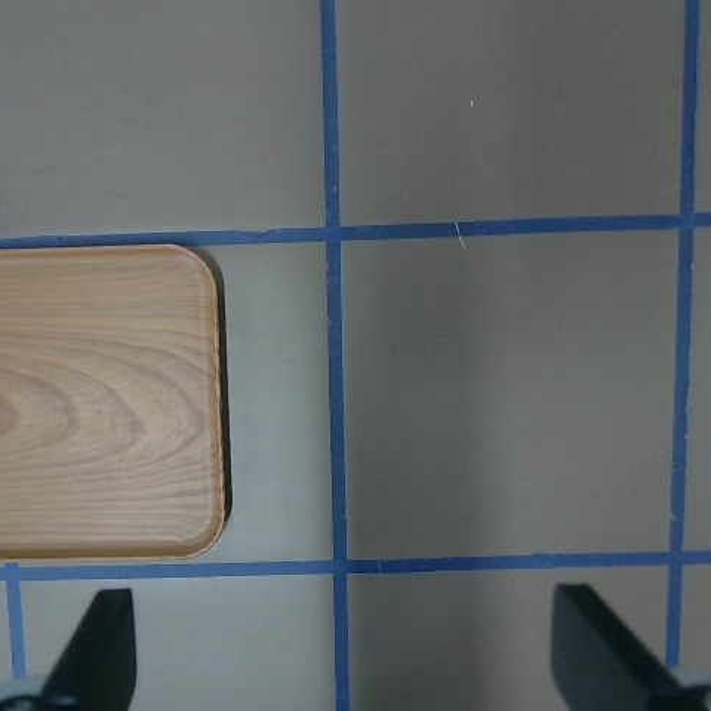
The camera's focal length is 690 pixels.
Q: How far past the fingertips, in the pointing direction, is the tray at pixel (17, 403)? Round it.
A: 13 in.
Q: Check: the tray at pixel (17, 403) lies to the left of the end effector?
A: Yes.
